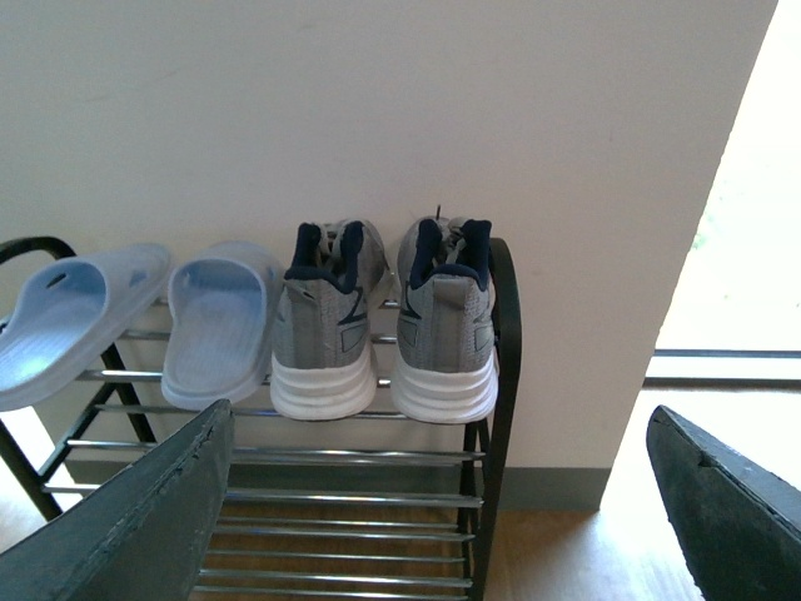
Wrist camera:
[request] Test item: indicate whether the shoe located at column 446, row 372 is located left or right of the gripper. Answer in JSON.
[reply] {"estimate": "right"}
[request] Report the distance the shoe located at column 446, row 372 lies ahead of the fingertips along the gripper's heading. Answer in centimeters. Answer in JSON.
[reply] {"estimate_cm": 21.1}
